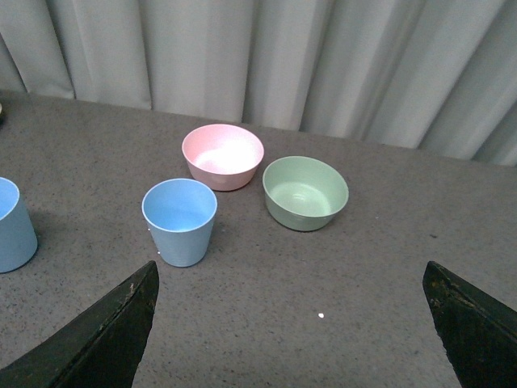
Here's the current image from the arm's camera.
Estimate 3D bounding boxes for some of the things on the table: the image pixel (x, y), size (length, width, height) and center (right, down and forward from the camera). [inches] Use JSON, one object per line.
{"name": "green bowl", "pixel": [302, 193], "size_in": [4.6, 4.5, 1.7], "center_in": [2.5, 0.2, 18.2]}

